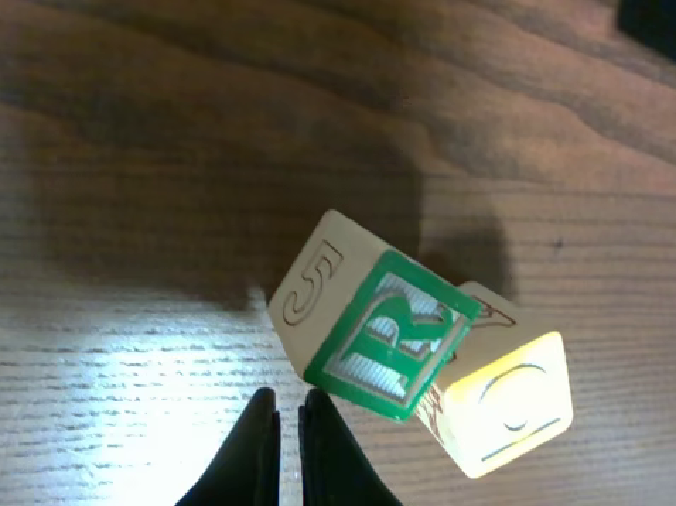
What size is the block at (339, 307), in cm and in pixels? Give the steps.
True size ≈ 3.9 cm
Edge pixels: (287, 273), (438, 371)
Size in the image = √((438 - 287)² + (371 - 273)²) = 180 px
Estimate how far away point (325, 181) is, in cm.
10.7
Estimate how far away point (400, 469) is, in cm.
14.2
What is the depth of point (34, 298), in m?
0.098
